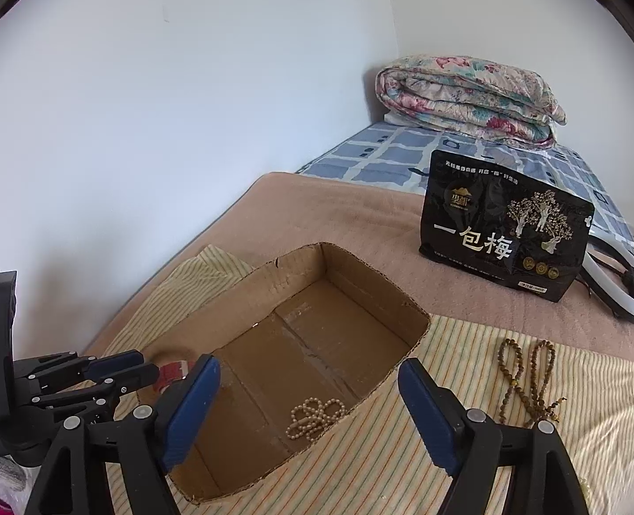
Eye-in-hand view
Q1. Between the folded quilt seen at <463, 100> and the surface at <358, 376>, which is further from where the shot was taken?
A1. The folded quilt seen at <463, 100>.

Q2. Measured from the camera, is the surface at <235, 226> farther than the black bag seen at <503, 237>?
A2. Yes.

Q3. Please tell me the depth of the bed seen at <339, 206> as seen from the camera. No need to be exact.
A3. 49 cm.

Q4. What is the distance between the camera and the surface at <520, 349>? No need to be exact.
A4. 23 cm.

